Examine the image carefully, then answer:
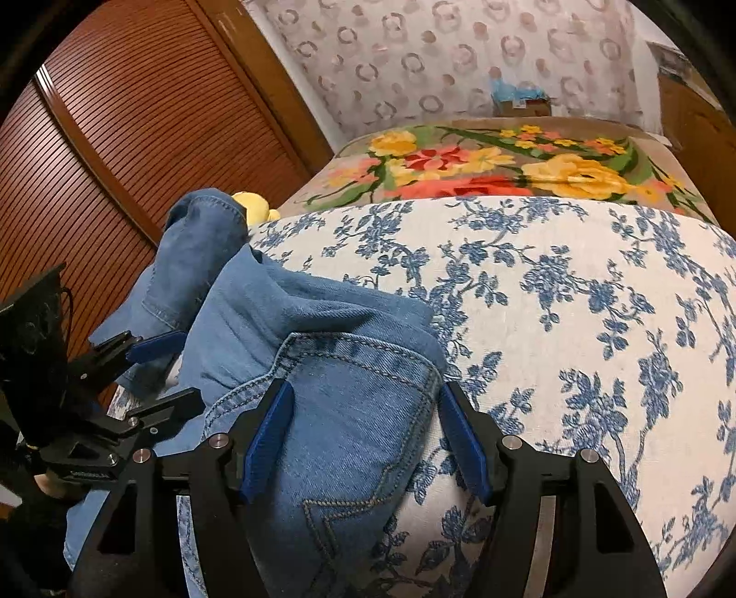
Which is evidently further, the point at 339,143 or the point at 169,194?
the point at 339,143

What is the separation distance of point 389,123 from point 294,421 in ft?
6.67

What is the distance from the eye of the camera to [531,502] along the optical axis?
0.161ft

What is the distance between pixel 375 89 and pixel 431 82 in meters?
0.37

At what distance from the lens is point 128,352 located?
16.7 cm

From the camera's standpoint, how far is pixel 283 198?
1.07 m

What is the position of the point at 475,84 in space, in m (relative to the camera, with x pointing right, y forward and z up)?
(0.623, 1.183, 1.336)

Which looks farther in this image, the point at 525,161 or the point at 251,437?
the point at 525,161

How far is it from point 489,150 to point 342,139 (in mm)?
1472

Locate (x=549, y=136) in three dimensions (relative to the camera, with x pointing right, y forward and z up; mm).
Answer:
(625, 707, 615)

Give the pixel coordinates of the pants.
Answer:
(350, 391)

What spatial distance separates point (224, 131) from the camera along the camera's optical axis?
785 millimetres

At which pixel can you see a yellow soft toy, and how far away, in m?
[258,207], 0.733 m

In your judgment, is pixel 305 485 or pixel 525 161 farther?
pixel 525 161

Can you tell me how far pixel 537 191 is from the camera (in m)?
0.56

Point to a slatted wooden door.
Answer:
[115,138]

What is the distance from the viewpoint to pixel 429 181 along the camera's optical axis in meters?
0.74

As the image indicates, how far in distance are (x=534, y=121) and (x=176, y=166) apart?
1.31 m

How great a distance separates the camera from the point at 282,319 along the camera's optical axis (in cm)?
12.8

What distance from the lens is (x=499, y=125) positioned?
86.0 cm
